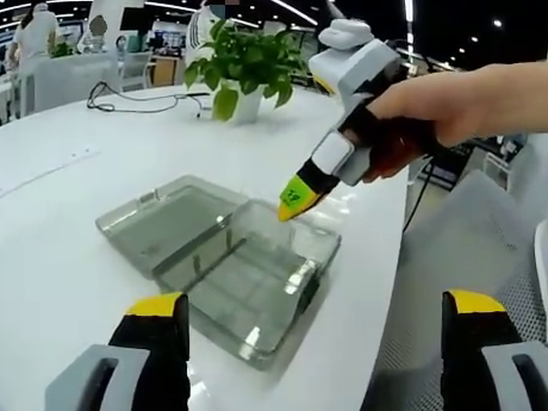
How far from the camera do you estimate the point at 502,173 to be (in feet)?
5.48

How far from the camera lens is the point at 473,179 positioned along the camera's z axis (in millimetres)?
272

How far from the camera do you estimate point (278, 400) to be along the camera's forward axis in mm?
152

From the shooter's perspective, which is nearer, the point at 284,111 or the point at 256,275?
the point at 256,275

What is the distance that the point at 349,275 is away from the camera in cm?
28.1

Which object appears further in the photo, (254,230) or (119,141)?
(119,141)

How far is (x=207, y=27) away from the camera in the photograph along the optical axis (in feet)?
4.18

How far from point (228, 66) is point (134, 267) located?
1.872 feet

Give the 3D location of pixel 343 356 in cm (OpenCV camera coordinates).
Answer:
(5.7, 13.8, 19.1)

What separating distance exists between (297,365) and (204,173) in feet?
1.13

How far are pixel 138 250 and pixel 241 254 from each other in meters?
0.12

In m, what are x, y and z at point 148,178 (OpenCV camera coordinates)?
(-0.216, -0.042, 0.388)

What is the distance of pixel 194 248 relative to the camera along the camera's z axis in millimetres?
234

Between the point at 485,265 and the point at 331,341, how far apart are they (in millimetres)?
170

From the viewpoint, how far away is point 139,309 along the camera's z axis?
8.5 cm

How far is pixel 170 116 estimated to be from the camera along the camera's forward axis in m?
0.69

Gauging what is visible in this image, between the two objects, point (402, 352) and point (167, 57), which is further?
point (167, 57)
